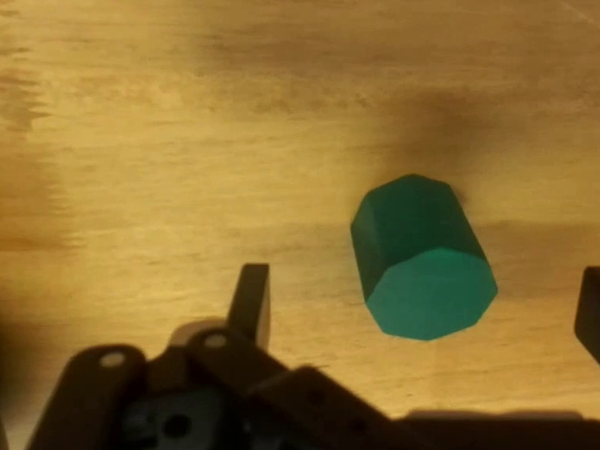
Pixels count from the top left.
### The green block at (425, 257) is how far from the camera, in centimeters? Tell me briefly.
Along the camera's viewing axis, the green block at (425, 257) is 16.0 cm out.

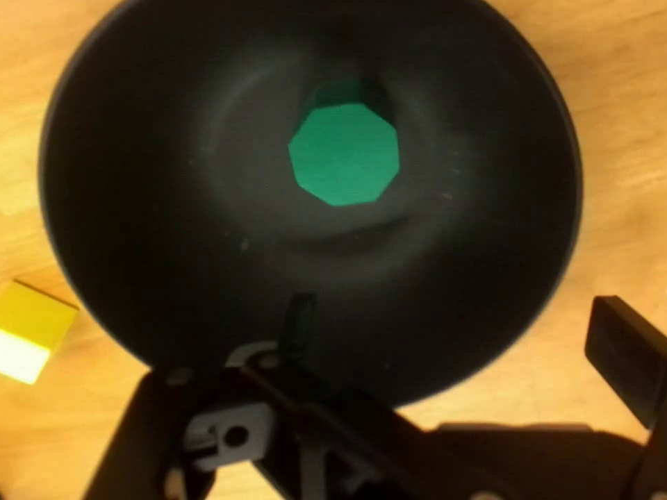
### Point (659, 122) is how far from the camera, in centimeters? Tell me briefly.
Along the camera's viewing axis, point (659, 122) is 21.1 cm out.

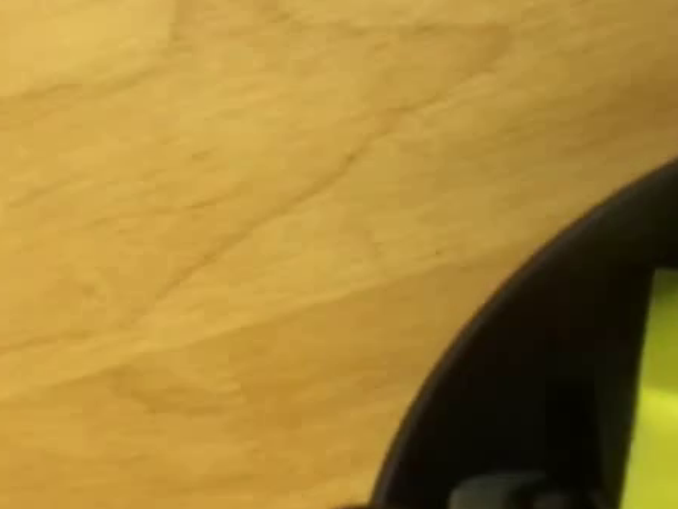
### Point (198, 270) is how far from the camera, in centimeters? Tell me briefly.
Along the camera's viewing axis, point (198, 270) is 24.0 cm out.

